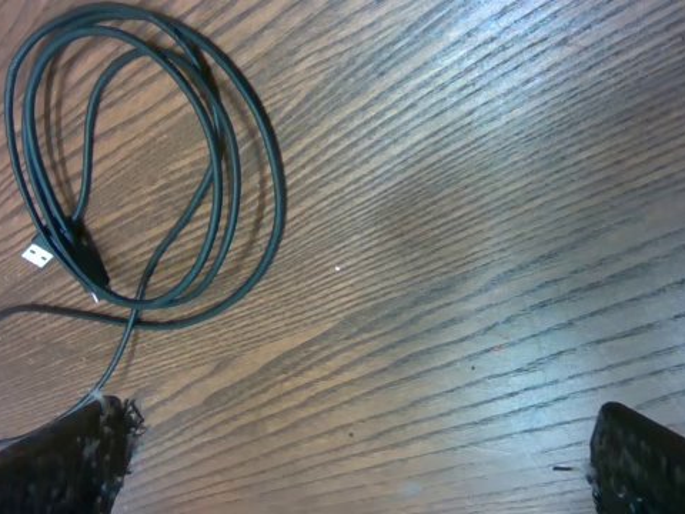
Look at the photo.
Tell me which of the spot at (12, 86) and the spot at (647, 112) is more distant from the lens.
=> spot at (12, 86)
Tell me which of the spot at (334, 291) and the spot at (678, 139) is more distant from the lens.
=> spot at (334, 291)
Tell me which of the spot at (20, 96) and the spot at (441, 266) is more distant from the lens.
=> spot at (20, 96)
The spot at (86, 207) — depth? Measure in inches. No need to be exact. Number only.
=> 10
